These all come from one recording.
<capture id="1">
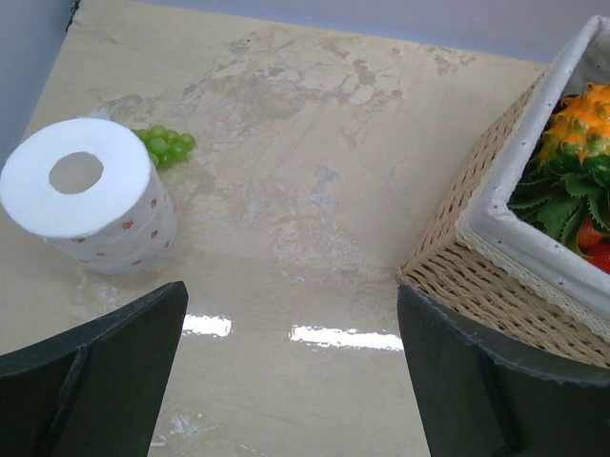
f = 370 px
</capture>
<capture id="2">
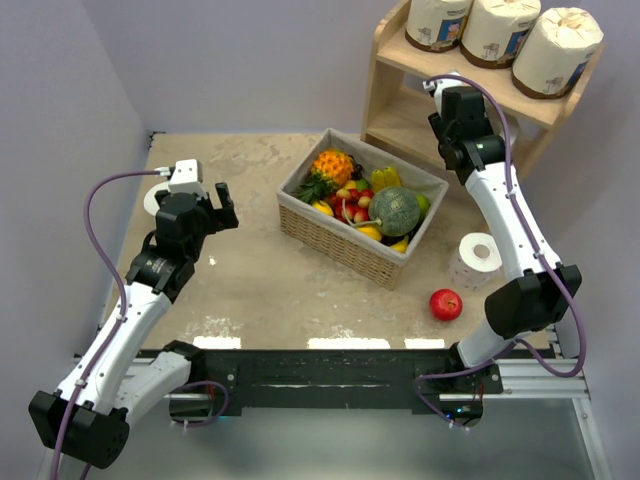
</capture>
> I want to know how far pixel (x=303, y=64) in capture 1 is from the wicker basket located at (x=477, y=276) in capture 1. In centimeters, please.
roughly 36 centimetres
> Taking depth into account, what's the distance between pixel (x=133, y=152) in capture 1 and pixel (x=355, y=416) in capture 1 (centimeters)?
roughly 31 centimetres
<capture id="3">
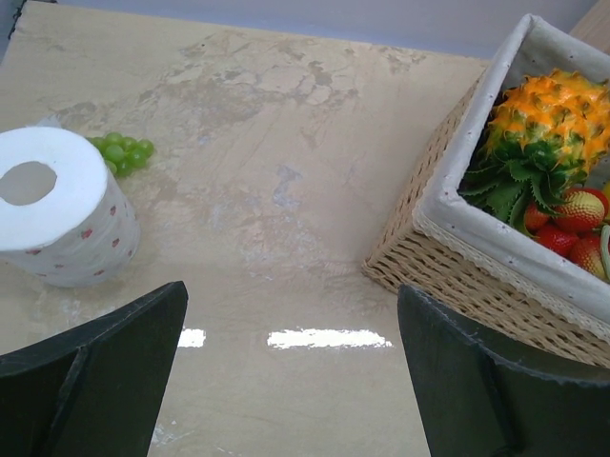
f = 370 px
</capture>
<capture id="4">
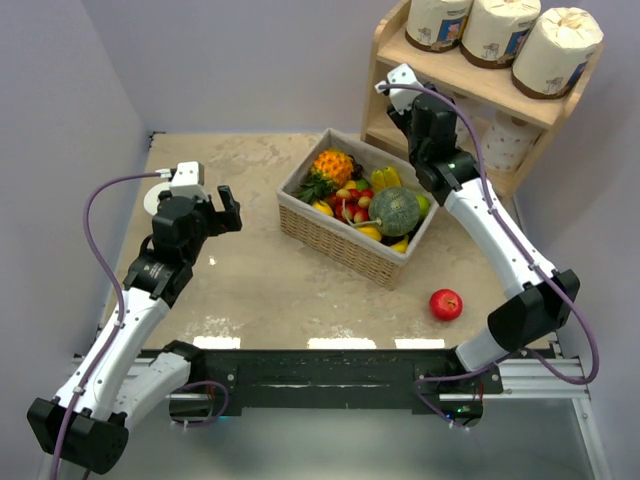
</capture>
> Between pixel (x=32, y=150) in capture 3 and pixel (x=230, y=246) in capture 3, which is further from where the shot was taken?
Pixel (x=230, y=246) in capture 3 lies farther out.
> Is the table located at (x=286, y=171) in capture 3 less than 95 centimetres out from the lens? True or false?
True
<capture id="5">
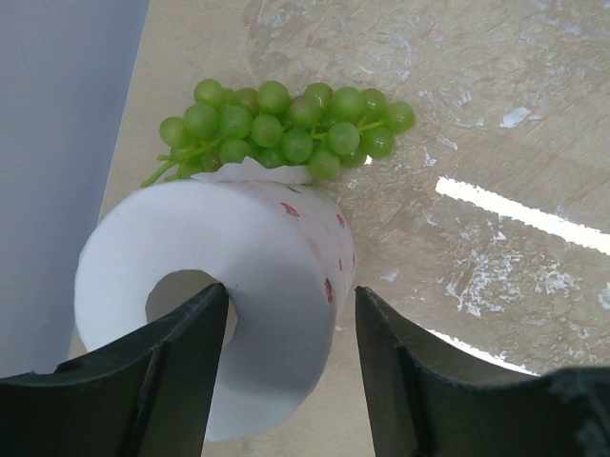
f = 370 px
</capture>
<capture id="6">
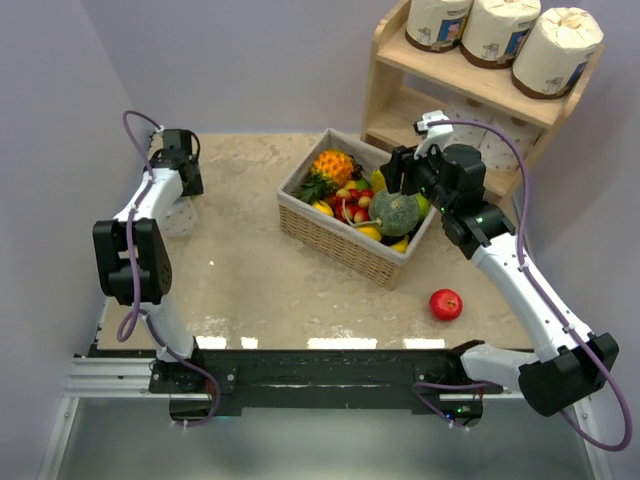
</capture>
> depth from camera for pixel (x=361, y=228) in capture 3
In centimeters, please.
Estimated at 44 centimetres.
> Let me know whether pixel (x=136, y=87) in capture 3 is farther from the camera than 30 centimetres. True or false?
True
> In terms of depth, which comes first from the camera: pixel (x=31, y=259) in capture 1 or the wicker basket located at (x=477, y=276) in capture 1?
The wicker basket located at (x=477, y=276) in capture 1 sits closer.
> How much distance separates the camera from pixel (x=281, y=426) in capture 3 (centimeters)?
Depth: 35 centimetres.
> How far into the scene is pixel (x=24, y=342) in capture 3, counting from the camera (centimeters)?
It's 34 centimetres away.
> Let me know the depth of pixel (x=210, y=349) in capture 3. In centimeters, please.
Roughly 36 centimetres.
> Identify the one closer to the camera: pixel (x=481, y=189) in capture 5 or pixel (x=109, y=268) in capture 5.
Pixel (x=109, y=268) in capture 5, by the look of it.
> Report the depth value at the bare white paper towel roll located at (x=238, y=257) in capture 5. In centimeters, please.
About 14 centimetres from the camera.
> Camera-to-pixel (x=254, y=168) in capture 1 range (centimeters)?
Roughly 44 centimetres.
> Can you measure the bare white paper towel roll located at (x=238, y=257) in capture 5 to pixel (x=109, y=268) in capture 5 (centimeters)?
It's about 6 centimetres.
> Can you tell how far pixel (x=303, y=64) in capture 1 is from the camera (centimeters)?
It's about 51 centimetres away.
